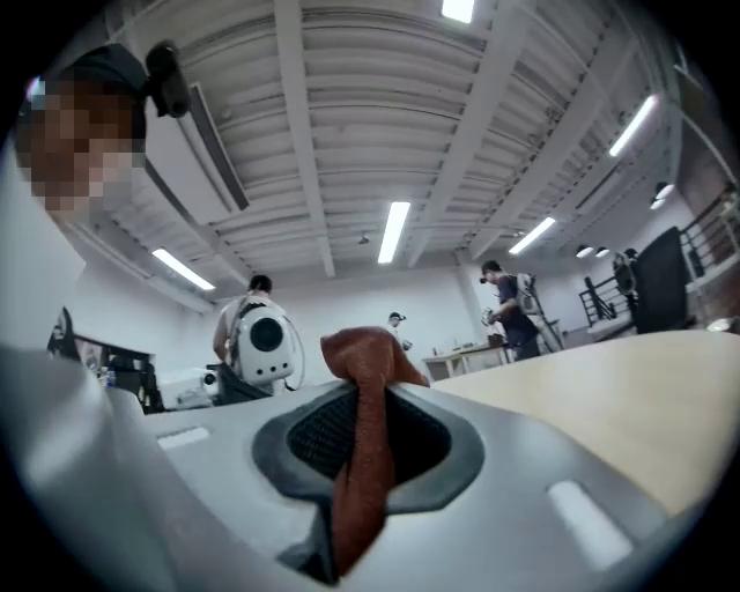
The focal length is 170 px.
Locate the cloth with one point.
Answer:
(361, 452)

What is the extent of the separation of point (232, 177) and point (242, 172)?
323 mm

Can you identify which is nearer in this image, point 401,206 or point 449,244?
point 401,206

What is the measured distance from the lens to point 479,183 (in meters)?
2.228

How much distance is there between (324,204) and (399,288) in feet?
7.274

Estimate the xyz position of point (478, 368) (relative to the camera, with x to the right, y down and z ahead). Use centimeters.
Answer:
(216.8, 146.7, 308.9)

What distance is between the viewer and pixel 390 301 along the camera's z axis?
140.57 inches

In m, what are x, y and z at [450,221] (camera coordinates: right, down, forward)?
(1.513, -1.444, 3.042)

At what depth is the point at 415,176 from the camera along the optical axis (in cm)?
207.1

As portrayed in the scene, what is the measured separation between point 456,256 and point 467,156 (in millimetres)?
2693

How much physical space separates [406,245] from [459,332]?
2.151 meters

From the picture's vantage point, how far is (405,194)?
236.0 cm

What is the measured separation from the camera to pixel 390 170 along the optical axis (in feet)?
6.409

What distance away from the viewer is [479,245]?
3.548 meters

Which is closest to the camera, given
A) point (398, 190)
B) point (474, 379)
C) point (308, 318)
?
point (474, 379)

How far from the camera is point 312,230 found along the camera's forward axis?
2.750m

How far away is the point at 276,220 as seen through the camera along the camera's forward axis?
2.357 meters

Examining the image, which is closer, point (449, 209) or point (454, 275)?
point (449, 209)
